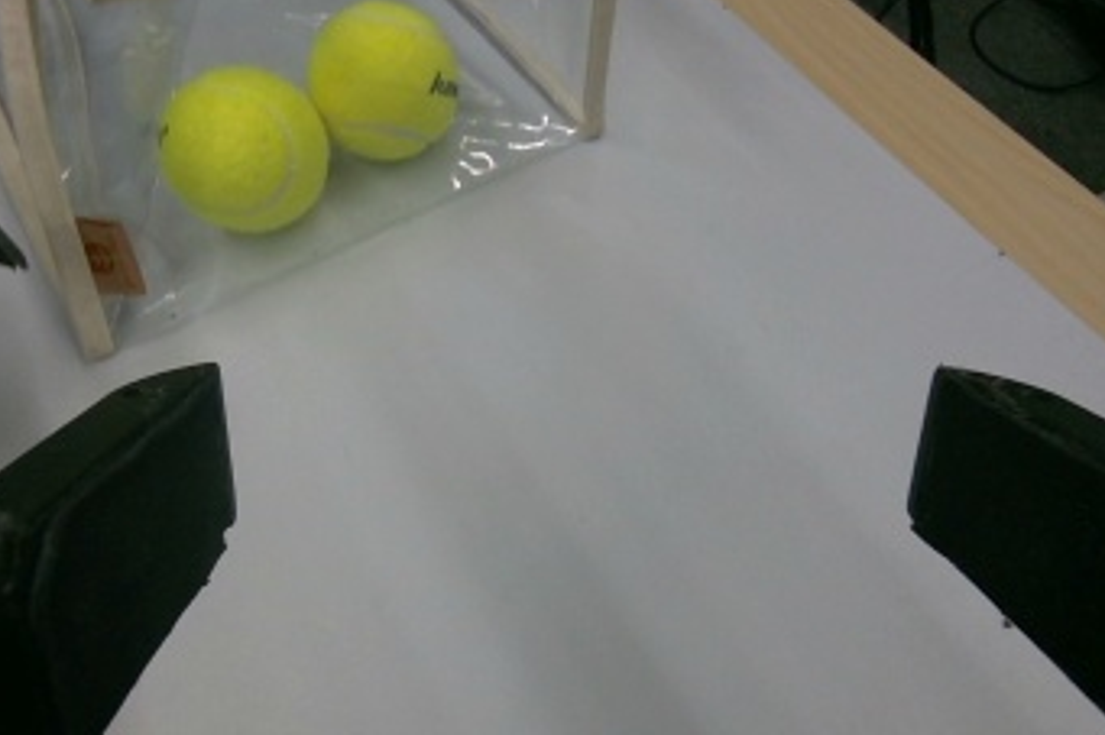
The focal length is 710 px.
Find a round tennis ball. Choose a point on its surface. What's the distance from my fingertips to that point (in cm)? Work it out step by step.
Where the fingertips would meet: pixel (566, 387), depth ~ 11.2 cm
Round tennis ball: pixel (383, 63), depth ~ 28.9 cm
Ahead = object depth - fingertip depth = 28.9 - 11.2 = 17.7 cm
Right of the fingertips ~ -6.1 cm
Down from the fingertips ~ -12.3 cm
Distance = sqrt(ahead**2 + right**2 + down**2) = sqrt(17.7**2 + (-6.1)**2 + (-12.3)**2) = 22.4 cm
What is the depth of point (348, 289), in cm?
30.1
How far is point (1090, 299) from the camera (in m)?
0.336
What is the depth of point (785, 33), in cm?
42.1
